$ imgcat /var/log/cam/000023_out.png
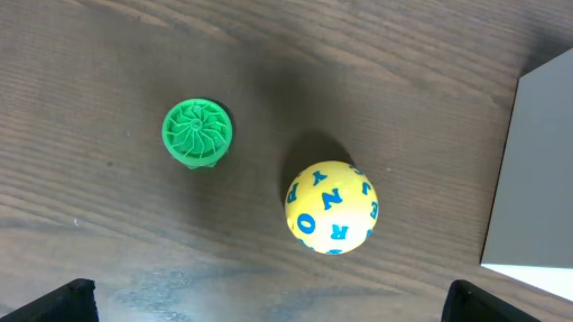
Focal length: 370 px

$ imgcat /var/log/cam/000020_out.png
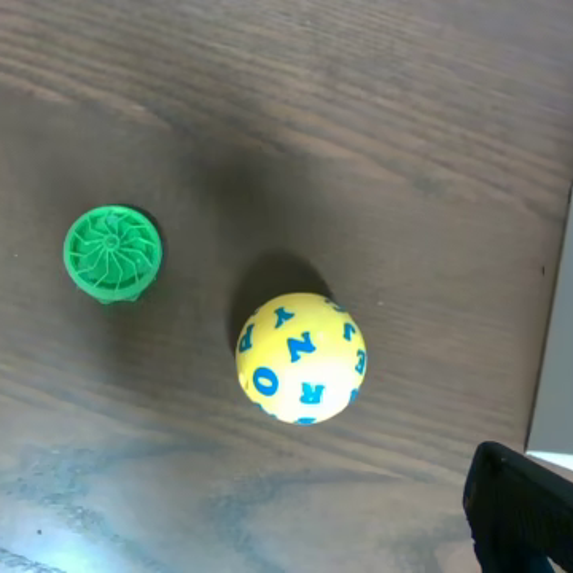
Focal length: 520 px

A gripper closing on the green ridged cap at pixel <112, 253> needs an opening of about five centimetres.
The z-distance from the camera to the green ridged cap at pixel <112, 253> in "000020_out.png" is twenty-seven centimetres.
